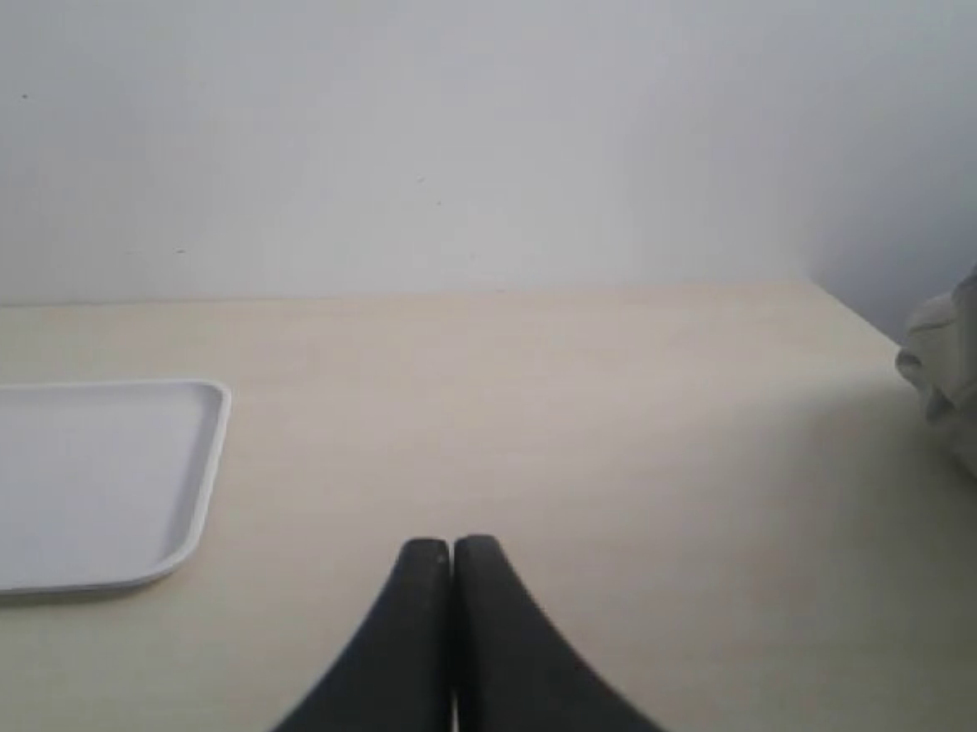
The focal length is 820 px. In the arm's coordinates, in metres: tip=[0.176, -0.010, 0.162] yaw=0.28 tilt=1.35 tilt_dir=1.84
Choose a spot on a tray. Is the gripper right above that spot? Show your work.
Tray: pixel (41, 486)
Going straight down, the gripper lands: below the picture
Gap right in the picture ≈ -0.206 m
Gap up in the picture ≈ 0.266 m
Picture right, in the arm's axes = (cos(yaw), sin(yaw)) = (cos(0.28), sin(0.28)) = (0.961, 0.276)
Picture up, in the arm's axes = (-sin(yaw), cos(yaw)) = (-0.276, 0.961)
Move = gap right × picture right + gap up × picture up = -0.206 × (0.961, 0.276) + 0.266 × (-0.276, 0.961) = (-0.271, 0.199) m
Goal = tip + move = (0.176, -0.010) + (-0.271, 0.199) = (-0.095, 0.189) m
Length of the move = √((-0.271)² + 0.199²) = 0.336 m
Lined up (within 0.02 m)? 0.336 ≥ 0.02, so no
